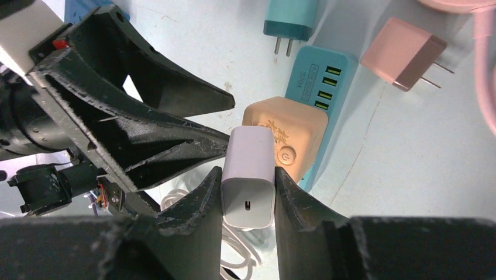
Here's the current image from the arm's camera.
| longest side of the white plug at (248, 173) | 57 millimetres |
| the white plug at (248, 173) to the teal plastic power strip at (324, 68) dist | 138 millimetres |
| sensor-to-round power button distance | 185 millimetres |
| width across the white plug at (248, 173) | 25 millimetres |
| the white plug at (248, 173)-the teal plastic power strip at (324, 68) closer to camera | The white plug |
